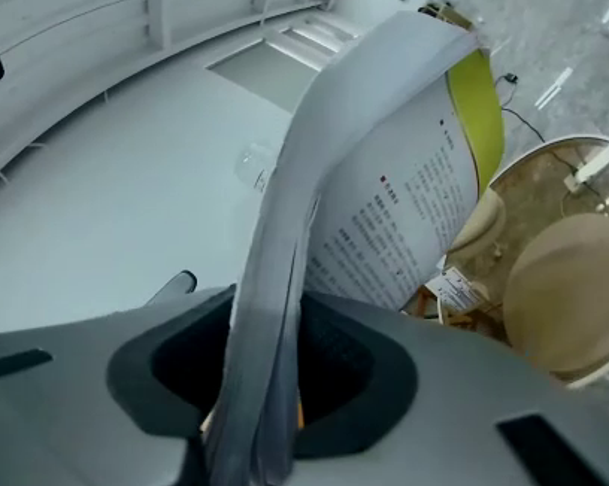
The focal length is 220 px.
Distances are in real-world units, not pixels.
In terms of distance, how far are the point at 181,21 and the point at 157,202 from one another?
2234 mm

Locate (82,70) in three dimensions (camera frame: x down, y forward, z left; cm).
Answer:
(-133.9, 95.7, 184.9)

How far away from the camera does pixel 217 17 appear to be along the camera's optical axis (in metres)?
1.865

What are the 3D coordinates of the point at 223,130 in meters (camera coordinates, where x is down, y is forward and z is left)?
(-0.900, 1.587, 0.652)

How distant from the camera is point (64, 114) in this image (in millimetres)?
953

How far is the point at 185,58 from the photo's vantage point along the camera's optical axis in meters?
1.736

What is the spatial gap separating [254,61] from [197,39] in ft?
2.973

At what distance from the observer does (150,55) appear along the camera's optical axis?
1.321m

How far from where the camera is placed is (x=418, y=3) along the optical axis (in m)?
3.086

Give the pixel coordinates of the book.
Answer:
(382, 182)

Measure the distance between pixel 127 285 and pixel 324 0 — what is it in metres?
6.674

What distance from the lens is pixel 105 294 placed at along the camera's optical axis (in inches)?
38.51

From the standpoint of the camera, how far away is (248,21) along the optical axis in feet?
7.251

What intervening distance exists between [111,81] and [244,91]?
50.31 inches

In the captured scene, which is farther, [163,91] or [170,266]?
[163,91]

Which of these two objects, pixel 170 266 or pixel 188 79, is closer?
pixel 170 266

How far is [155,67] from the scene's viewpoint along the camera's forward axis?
5.099 feet
